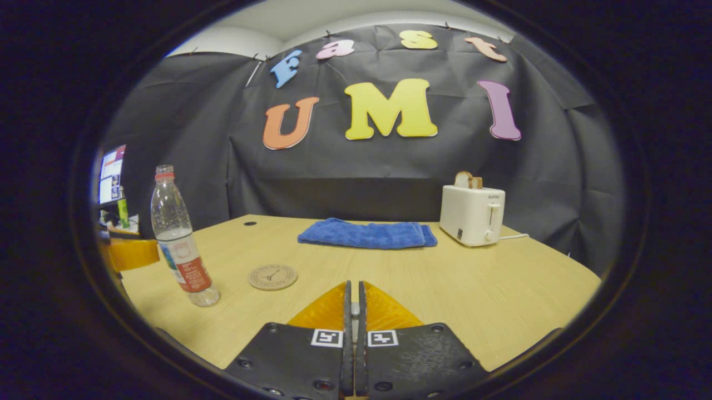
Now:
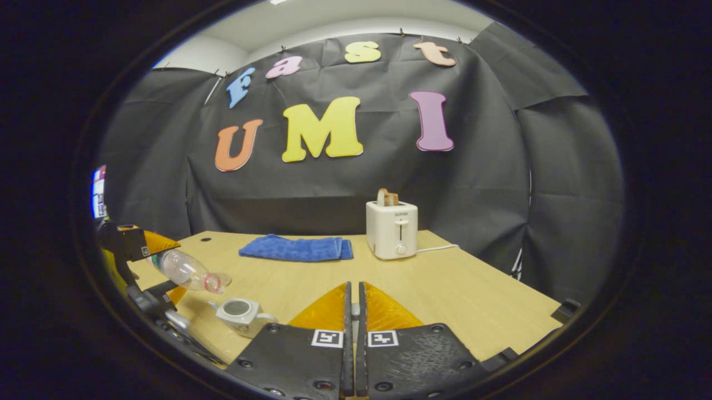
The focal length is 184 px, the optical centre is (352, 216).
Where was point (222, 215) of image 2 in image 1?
[269, 197]
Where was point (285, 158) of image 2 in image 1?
[349, 135]
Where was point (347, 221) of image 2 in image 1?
[418, 206]
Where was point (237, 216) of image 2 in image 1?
[288, 198]
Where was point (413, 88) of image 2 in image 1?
[477, 77]
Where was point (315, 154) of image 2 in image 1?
[384, 133]
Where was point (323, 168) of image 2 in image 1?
[393, 148]
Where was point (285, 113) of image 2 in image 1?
[346, 91]
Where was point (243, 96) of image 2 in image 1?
[292, 76]
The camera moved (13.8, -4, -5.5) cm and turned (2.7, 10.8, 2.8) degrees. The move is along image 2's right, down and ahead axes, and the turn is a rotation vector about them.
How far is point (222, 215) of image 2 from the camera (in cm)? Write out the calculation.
In image 1: (269, 197)
Lens distortion: too large to triangulate
Depth: about 81.0 cm
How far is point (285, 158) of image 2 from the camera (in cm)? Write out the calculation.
In image 1: (349, 135)
Lens distortion: too large to triangulate
Depth: about 72.1 cm
